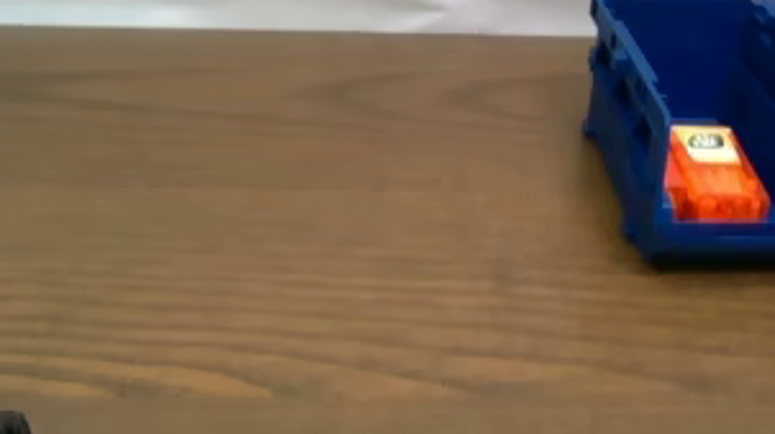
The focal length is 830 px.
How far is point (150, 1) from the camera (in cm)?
61.0
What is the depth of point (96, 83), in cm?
54.4
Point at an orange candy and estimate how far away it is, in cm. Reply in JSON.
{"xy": [714, 173], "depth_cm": 40.1}
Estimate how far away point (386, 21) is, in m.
0.622
